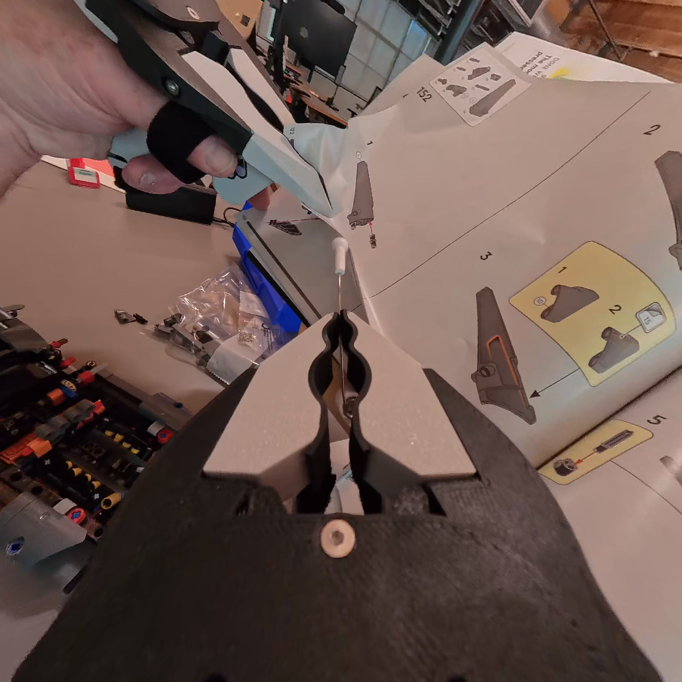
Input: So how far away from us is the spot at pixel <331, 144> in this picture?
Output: Approximately 180 millimetres.
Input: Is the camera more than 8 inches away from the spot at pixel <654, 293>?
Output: No.
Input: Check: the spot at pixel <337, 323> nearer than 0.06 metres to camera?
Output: No.
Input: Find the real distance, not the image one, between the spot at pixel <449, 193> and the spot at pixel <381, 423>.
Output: Approximately 167 millimetres.
